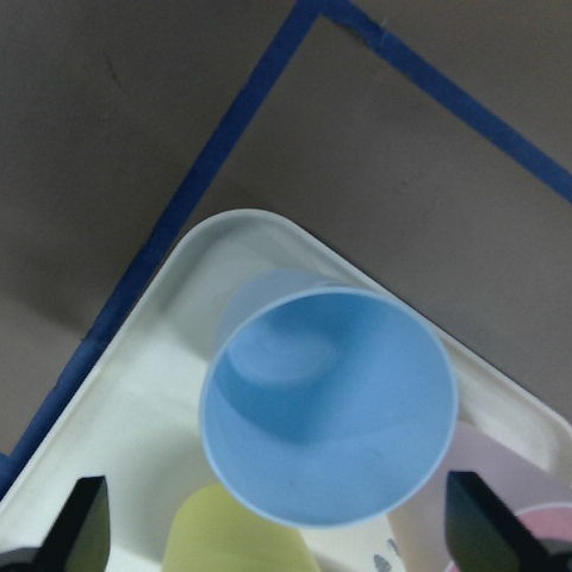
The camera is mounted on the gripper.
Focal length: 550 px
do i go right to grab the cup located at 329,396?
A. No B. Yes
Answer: B
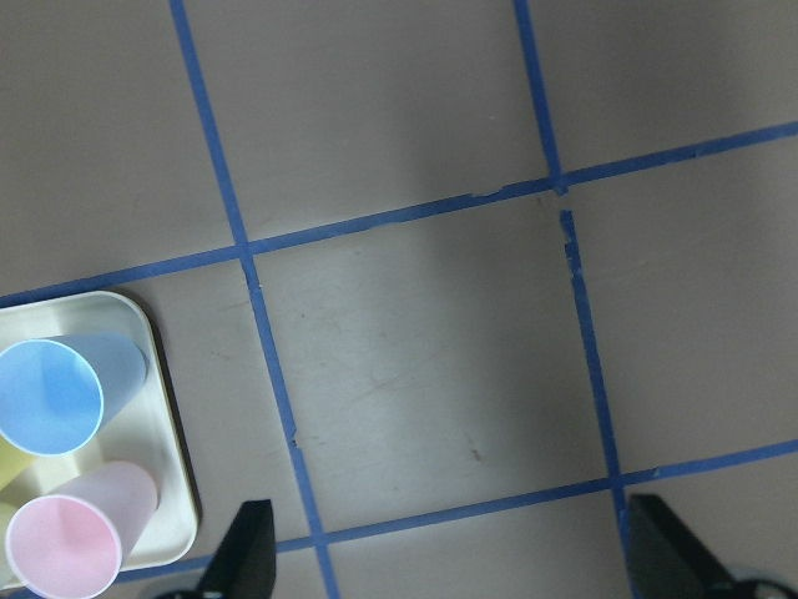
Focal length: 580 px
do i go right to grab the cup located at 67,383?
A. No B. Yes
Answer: A
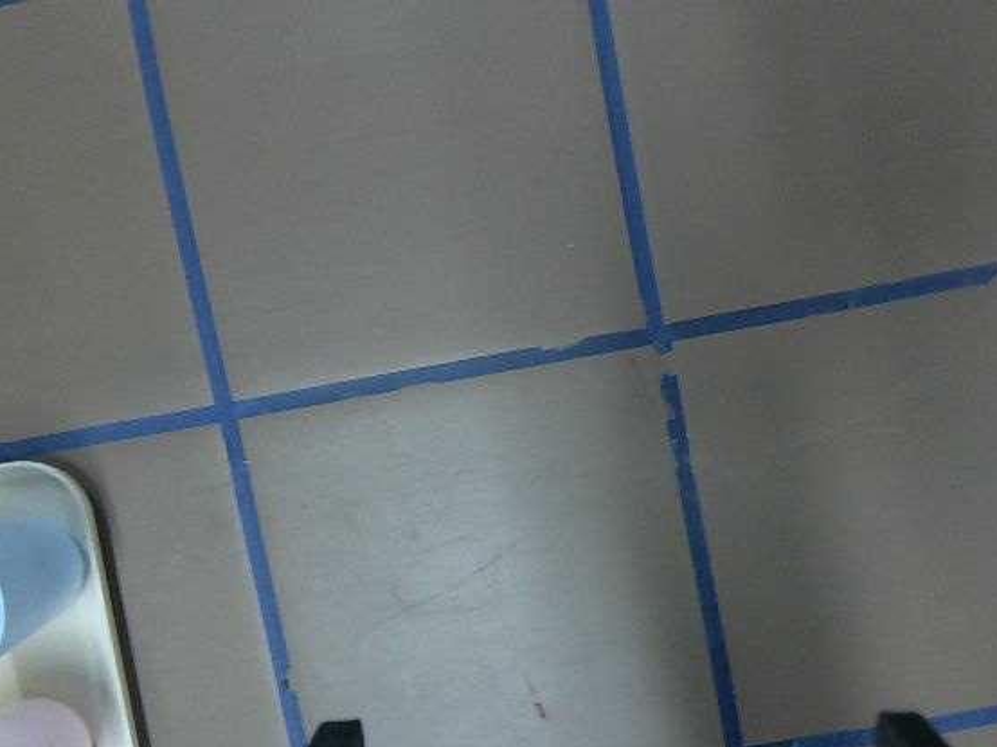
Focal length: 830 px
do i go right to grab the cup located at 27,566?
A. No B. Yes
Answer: A
